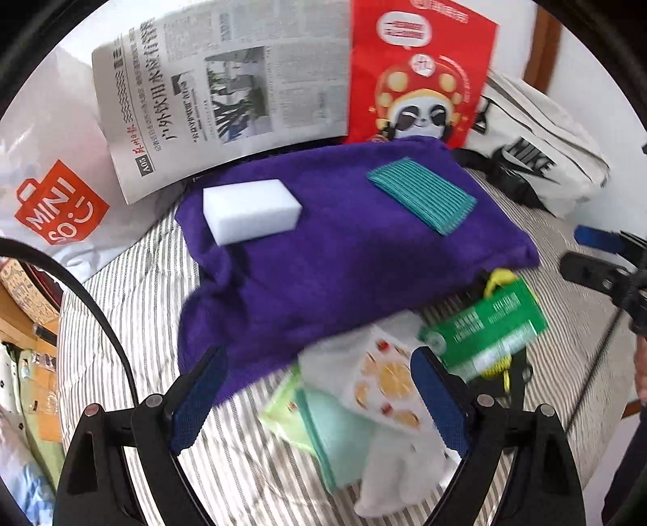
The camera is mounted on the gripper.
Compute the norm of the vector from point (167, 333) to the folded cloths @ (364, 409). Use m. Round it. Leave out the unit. 0.18
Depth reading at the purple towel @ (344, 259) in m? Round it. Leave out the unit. 0.23
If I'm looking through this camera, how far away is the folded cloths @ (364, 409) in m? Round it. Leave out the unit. 0.13
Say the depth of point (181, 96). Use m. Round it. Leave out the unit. 0.17
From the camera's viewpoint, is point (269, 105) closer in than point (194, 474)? No
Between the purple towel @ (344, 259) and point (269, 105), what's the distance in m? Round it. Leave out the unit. 0.19
